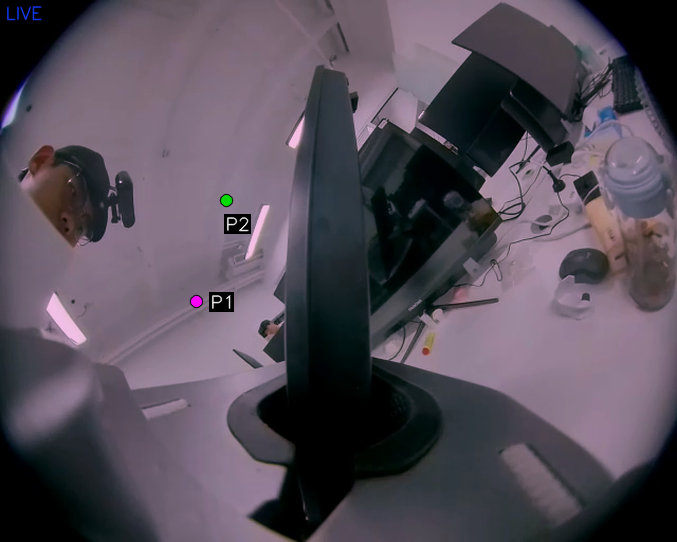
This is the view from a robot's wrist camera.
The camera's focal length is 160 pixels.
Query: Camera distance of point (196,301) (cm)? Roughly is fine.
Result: 241
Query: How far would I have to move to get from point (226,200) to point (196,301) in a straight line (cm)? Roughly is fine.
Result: 198
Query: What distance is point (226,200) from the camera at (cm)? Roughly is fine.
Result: 245
